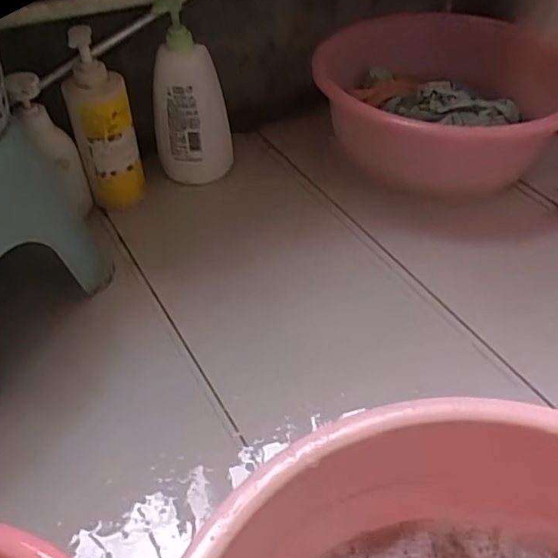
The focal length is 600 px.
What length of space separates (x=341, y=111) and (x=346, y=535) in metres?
0.557

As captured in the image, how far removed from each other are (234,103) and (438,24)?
34.6 centimetres

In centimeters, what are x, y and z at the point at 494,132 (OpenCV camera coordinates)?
(27.0, -18.3, 74.8)

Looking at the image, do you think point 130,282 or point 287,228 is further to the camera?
point 287,228

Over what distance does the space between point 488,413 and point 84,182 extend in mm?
600

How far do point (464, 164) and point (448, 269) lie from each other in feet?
0.471

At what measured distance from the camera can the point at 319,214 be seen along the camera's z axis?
0.896 metres

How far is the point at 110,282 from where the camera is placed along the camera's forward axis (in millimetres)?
760

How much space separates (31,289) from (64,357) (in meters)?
0.096

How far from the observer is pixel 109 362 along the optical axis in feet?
2.426

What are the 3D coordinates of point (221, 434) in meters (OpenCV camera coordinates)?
(-0.072, 0.198, 0.756)

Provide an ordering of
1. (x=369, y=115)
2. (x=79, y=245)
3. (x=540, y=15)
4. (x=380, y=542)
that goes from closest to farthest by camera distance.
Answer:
1. (x=380, y=542)
2. (x=79, y=245)
3. (x=369, y=115)
4. (x=540, y=15)

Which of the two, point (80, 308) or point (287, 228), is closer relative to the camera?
point (80, 308)

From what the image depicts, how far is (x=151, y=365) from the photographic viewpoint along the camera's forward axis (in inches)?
29.73

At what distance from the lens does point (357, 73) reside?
0.980m

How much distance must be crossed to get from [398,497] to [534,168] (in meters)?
0.613

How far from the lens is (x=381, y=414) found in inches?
16.92

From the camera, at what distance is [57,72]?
740 millimetres

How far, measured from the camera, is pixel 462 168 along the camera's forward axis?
799 mm

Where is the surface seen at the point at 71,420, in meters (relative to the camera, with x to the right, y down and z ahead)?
(-0.248, 0.169, 0.714)

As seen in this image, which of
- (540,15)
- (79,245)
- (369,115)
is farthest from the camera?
(540,15)

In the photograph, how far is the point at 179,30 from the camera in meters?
0.763
